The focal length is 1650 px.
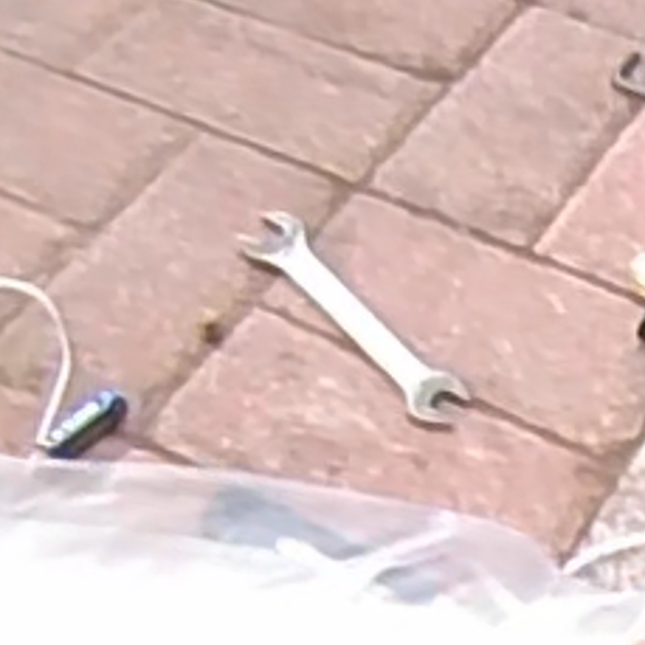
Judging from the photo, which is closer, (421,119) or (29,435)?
(29,435)

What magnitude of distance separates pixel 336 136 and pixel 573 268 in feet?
0.497

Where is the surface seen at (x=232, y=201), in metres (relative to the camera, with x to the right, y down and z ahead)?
(-0.046, -0.062, 0.850)

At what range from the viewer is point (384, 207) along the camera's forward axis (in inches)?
33.35

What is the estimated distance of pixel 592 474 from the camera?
74.1cm

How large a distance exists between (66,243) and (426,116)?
0.212 m

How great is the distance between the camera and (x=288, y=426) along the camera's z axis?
0.752 meters

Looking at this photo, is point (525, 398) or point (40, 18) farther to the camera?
point (40, 18)

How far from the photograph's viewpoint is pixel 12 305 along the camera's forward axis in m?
0.796

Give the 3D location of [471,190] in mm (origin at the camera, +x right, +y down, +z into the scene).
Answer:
(77, -69, 854)

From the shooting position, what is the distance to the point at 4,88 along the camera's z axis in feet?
2.984

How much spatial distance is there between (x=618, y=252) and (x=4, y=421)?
1.020 feet

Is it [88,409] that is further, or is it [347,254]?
[347,254]

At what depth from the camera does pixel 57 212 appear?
84.8 cm

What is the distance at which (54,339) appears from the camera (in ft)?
2.573

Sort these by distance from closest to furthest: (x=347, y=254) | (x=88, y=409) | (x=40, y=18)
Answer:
(x=88, y=409) → (x=347, y=254) → (x=40, y=18)

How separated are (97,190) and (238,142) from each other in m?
0.080

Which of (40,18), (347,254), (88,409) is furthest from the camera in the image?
(40,18)

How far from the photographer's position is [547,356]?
0.779 m

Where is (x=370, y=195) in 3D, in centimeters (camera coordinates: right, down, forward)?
(2.5, -6.6, 85.5)

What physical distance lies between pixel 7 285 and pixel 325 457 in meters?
0.184

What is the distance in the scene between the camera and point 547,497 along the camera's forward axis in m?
0.728

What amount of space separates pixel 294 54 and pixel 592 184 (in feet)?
0.624
